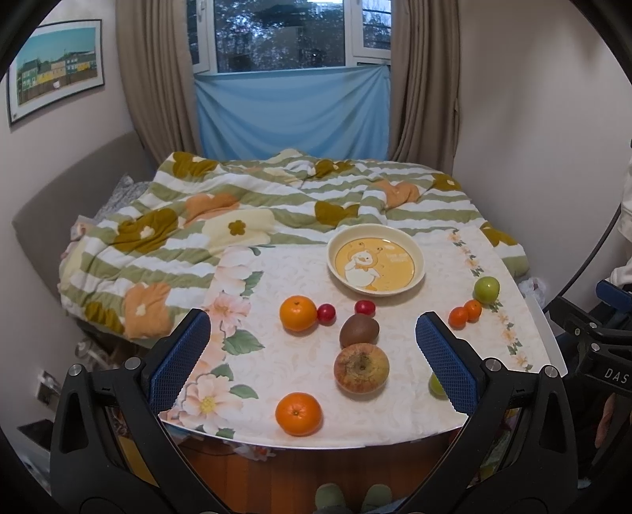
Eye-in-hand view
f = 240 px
Operator: is the cream plate at x=410, y=246 behind the striped floral quilt at x=237, y=214 depth-wise
True or false?
Robot: False.
Operator: Estimate the distance from the camera to point x=365, y=418. Roughly is fine.
Robot: Around 254 millimeters.
Operator: Work out how far the blue cloth at x=292, y=110 is from the camera's viewpoint. Roughly is fine.
Robot: Around 1433 millimeters.
Operator: How far back from the lens is the floral table at x=284, y=355? Roughly is fine.
Robot: Around 338 millimeters.
Operator: Need the closer of the kiwi at x=358, y=329 and the apple at x=361, y=367 to the camera.
Robot: The apple.
Operator: What distance is point x=178, y=177 from the camera at? Roughly is fine.
Robot: Around 1039 millimeters.
Operator: Which has the larger distance to the camera, point x=286, y=344 or point x=320, y=131?
Robot: Point x=320, y=131.
Operator: Please tell me the depth of point x=466, y=206 as seen from the camera. Roughly is fine.
Robot: Around 948 millimeters.
